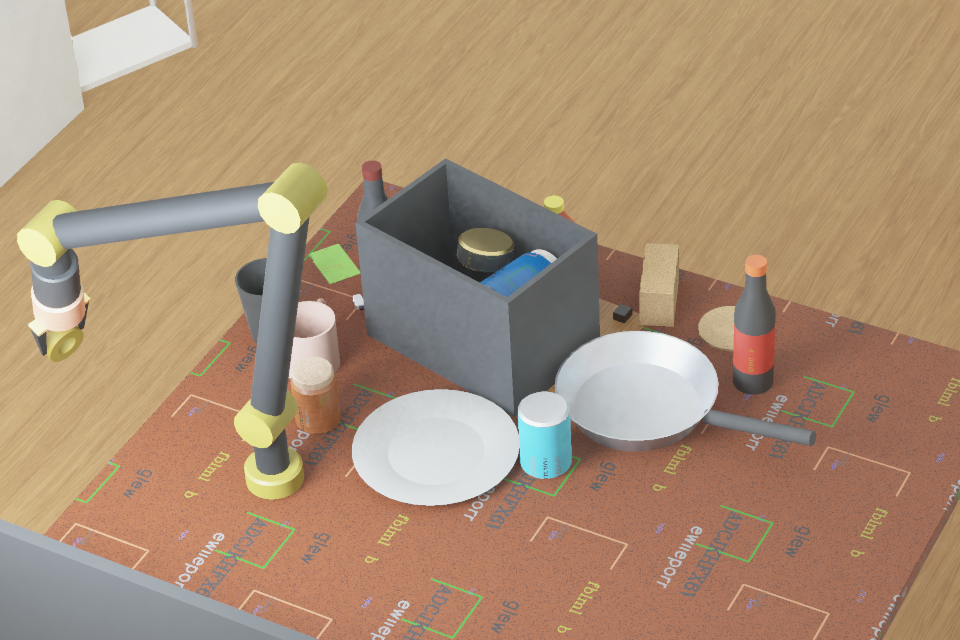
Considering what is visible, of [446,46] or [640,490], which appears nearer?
[640,490]

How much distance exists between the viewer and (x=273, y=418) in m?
3.580

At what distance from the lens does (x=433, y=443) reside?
3735mm

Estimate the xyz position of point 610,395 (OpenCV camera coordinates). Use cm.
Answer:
(19.4, 11.2, 379.4)

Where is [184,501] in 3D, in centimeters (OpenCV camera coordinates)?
(-42.5, 26.1, 367.4)

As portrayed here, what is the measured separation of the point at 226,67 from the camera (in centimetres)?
565.6

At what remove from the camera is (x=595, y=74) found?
5.567 meters

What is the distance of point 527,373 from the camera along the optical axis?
12.311 feet

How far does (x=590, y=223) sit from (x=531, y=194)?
157mm

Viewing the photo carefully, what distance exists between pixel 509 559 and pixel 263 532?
13.97 inches

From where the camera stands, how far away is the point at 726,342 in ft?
12.704

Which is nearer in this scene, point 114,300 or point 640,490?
point 640,490

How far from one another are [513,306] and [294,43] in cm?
220.2

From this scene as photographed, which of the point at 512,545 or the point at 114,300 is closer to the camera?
the point at 512,545

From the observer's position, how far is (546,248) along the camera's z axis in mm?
3829

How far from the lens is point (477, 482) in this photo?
12.002 feet

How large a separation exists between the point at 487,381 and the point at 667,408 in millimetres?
268
